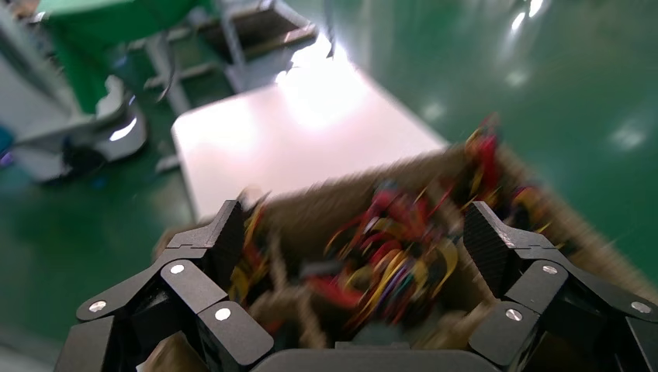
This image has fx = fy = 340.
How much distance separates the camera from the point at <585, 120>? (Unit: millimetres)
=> I'd say 1941 mm.
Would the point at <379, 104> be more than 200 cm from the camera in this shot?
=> no
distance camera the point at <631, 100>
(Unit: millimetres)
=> 2022 mm or so.
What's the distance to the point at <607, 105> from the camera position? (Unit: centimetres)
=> Roughly 201.3 cm from the viewpoint.
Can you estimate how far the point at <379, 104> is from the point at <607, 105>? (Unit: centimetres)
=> roughly 190.8 cm
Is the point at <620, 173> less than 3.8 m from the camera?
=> yes
